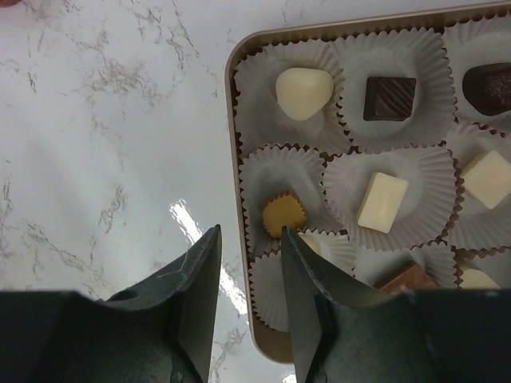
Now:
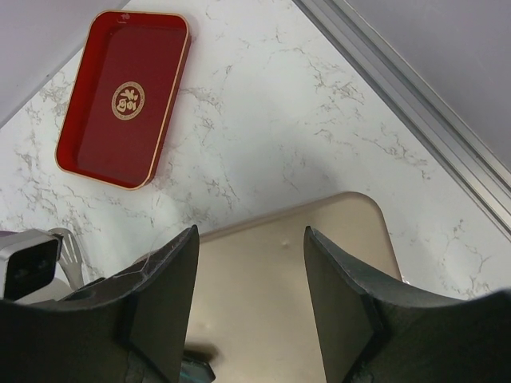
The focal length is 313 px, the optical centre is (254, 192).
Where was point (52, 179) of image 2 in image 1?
out of view
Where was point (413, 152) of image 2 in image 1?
out of view
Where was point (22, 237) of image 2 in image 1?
out of view
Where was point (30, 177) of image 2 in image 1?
out of view
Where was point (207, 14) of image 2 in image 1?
out of view
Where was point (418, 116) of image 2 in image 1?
out of view
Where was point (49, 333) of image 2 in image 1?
on the gripper
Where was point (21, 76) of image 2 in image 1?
out of view
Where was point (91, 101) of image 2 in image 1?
out of view
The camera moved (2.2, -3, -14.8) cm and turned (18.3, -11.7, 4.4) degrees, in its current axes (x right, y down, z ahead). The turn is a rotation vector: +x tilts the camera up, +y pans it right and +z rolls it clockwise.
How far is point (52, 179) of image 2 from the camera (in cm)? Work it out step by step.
Match in image 1: out of view, so can't triangulate
Depth ≈ 46.8 cm
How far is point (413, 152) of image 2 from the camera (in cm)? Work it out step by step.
Match in image 1: out of view, so can't triangulate
Depth ≈ 32.7 cm
